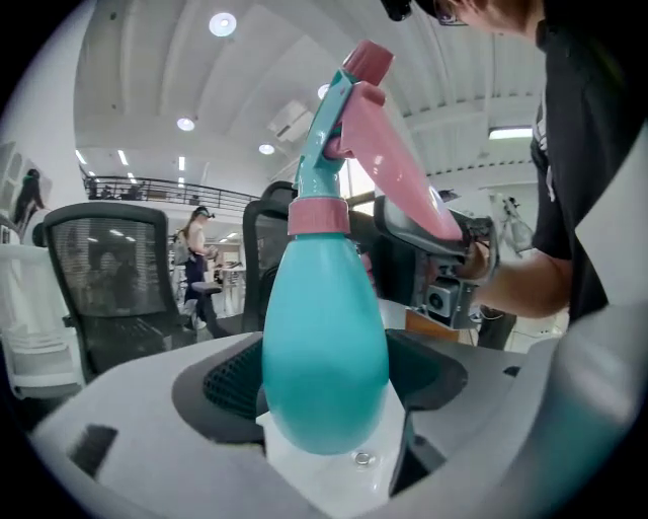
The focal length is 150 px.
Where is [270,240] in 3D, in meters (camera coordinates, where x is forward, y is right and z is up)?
(0.566, -0.205, 0.070)

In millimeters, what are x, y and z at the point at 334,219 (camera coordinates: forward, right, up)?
(96, 7, 25)

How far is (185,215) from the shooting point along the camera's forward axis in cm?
381.3

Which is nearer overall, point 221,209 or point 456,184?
point 456,184

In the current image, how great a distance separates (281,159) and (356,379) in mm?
7266

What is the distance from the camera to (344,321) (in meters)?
0.079

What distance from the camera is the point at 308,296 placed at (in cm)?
8.4

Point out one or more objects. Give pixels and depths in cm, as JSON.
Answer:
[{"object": "teal spray bottle", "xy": [324, 355], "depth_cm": 7.3}, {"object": "pink collar", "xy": [318, 215], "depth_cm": 9.4}]

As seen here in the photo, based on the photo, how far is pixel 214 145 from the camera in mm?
3803

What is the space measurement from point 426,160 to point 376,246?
3459mm

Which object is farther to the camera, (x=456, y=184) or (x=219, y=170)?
(x=219, y=170)

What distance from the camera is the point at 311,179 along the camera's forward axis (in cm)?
9.6

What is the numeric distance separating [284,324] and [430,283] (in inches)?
5.83

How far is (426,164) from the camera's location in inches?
96.27

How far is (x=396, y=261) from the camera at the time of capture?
144mm

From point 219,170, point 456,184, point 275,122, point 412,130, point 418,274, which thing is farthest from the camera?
point 219,170

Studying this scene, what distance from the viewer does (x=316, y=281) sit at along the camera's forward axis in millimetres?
86

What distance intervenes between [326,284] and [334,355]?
39mm
